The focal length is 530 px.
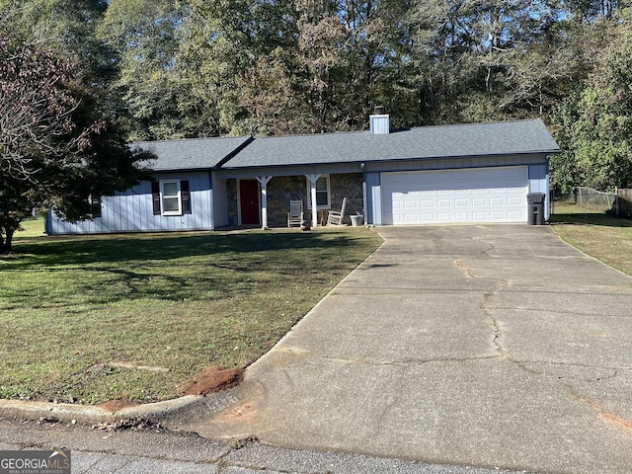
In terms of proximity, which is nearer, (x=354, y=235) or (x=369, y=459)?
(x=369, y=459)

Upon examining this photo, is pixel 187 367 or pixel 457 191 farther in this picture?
pixel 457 191

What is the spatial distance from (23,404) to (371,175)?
59.5 ft

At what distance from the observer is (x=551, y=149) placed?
762 inches

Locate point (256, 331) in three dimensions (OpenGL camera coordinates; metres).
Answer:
(-0.69, -1.10, -6.20)

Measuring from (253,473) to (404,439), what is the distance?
1072 mm

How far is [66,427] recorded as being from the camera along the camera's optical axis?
13.1 feet

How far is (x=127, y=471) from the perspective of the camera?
3.36 meters

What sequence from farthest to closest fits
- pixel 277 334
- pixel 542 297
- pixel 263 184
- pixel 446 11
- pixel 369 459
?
pixel 446 11 > pixel 263 184 > pixel 542 297 > pixel 277 334 > pixel 369 459

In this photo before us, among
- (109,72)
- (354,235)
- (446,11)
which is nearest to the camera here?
(354,235)

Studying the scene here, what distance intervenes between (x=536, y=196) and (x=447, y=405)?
16.8m

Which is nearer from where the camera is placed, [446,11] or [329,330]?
[329,330]

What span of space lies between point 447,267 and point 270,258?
13.5 ft

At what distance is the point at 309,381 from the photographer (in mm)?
4754

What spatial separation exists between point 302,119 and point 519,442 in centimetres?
3029

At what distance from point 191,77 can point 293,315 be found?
97.3 ft

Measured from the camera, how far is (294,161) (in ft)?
71.6

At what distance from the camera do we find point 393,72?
34.0 meters

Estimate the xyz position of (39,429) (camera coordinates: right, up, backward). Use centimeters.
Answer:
(-205, -143, -397)

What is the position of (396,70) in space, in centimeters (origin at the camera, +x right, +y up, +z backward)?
(514, 1063, -3409)

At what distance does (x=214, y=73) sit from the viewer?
32438 millimetres

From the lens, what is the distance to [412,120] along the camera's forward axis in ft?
119

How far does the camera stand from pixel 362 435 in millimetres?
3771
